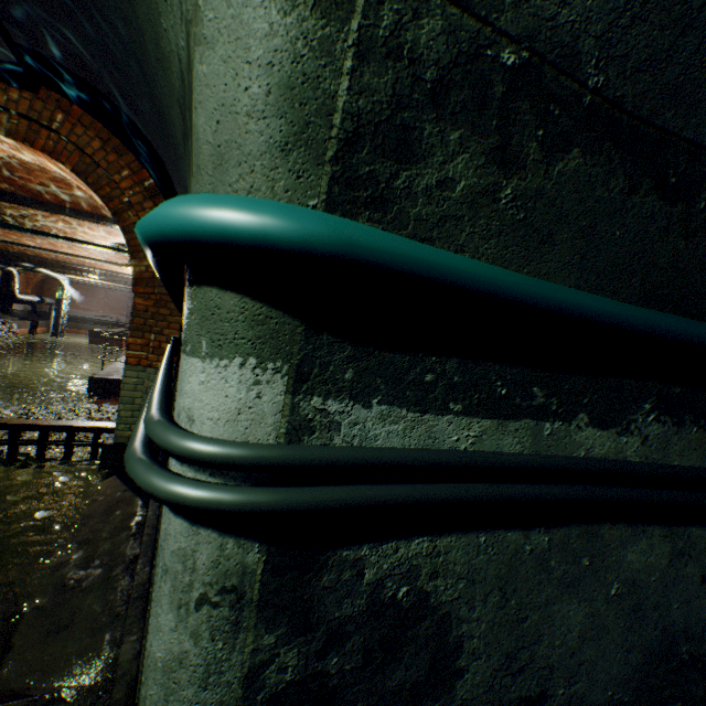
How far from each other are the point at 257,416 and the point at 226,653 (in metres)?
0.59

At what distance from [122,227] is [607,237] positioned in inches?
214

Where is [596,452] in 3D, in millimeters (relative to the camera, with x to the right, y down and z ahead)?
(869, 357, 1262)

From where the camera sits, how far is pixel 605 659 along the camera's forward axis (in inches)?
53.5

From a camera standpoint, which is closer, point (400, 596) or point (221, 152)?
point (221, 152)

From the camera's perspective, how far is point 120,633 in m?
2.13

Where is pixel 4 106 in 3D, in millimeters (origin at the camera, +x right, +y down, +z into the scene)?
(-3963, -2807, 4020)

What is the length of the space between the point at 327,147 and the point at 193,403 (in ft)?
2.19

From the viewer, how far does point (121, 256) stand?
16438 millimetres

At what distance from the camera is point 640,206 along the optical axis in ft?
3.80

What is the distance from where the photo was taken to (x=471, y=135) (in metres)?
0.91

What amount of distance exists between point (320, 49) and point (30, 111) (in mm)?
5435

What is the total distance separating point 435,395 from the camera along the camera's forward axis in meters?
1.01

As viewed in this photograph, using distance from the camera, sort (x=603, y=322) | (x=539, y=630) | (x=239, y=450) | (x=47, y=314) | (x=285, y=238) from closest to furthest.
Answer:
(x=285, y=238)
(x=239, y=450)
(x=603, y=322)
(x=539, y=630)
(x=47, y=314)

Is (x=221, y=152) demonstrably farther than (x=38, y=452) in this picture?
No

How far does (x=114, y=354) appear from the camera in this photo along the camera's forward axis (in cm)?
3234

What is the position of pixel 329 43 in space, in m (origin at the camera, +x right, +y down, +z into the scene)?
(-0.05, -0.66, 0.75)

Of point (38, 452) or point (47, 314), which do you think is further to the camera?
point (47, 314)

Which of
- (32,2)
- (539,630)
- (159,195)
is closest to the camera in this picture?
(539,630)

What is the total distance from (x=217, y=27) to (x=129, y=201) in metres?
4.94

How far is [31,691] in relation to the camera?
1824mm

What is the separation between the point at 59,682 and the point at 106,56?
4.22 metres

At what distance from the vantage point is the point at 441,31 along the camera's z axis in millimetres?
823
